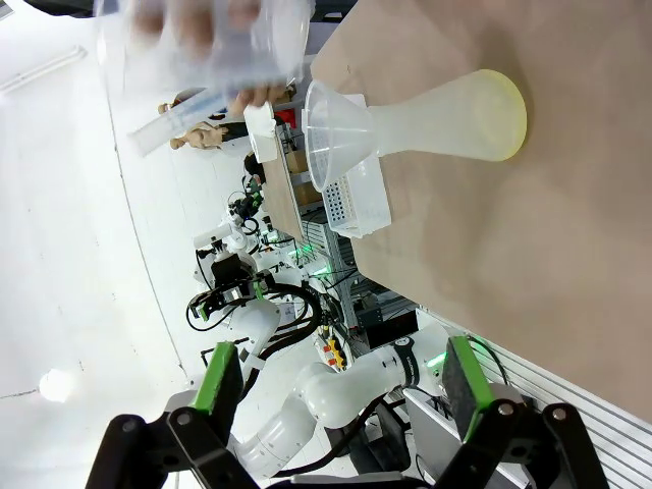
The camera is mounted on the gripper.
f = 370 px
> How far is the surface at (371, 222) from me, looking through this camera? Report lengths in cm. A rough figure will do. Digits only.
72
> How far is the surface at (427, 42) from me, looking through this camera? Report lengths in cm. A rough figure will do. Digits only.
44
> How far is the surface at (137, 345) from me, looking through this camera? Report lengths in cm. A rough figure will do. Digits only.
409
